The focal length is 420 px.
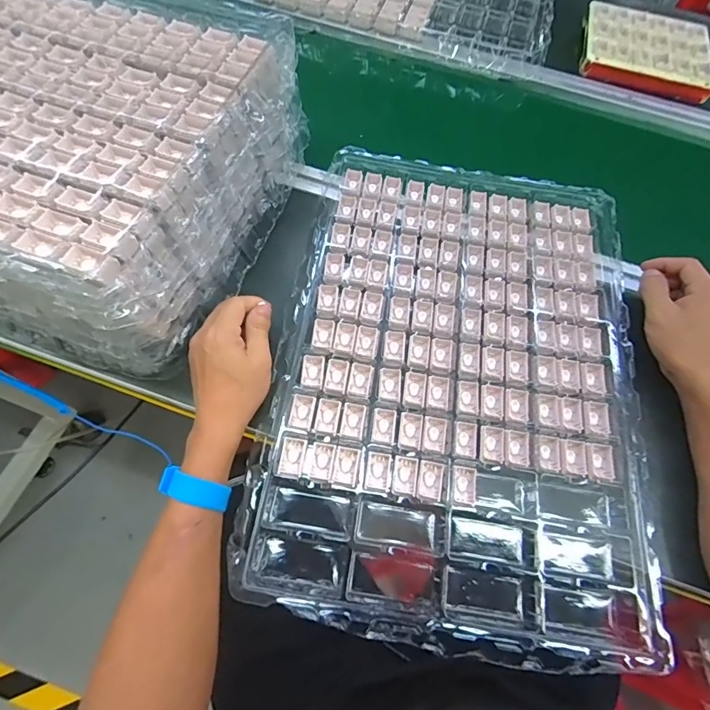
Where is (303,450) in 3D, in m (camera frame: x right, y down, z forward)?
(-0.048, 0.088, 0.395)

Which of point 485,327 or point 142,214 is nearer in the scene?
point 142,214

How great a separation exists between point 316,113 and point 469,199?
0.444 m

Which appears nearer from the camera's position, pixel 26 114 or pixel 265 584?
pixel 265 584

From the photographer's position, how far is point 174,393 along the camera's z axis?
427 mm

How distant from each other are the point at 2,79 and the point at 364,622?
59.0cm

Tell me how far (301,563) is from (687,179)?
925 mm

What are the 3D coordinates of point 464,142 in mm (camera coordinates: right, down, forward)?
(208, -401, 785)

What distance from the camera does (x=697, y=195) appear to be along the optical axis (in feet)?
2.622

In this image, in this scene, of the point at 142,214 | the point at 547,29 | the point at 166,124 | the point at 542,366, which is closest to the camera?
the point at 142,214

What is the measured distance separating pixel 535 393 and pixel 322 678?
0.339 m

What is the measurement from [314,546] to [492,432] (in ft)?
0.646

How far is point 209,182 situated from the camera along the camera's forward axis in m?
0.391

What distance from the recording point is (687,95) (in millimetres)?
631

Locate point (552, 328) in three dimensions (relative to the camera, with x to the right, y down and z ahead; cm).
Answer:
(21.5, -2.8, 45.5)

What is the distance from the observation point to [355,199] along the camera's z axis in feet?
1.681

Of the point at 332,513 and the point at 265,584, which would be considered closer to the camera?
the point at 265,584

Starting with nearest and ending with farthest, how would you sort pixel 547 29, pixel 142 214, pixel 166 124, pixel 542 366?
1. pixel 142 214
2. pixel 166 124
3. pixel 542 366
4. pixel 547 29

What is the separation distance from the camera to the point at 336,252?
1.607ft

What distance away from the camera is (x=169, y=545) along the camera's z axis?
1.029 feet

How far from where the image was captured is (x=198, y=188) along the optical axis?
15.10 inches

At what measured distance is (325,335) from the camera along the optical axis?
0.446 meters

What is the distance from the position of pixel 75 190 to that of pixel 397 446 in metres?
0.355
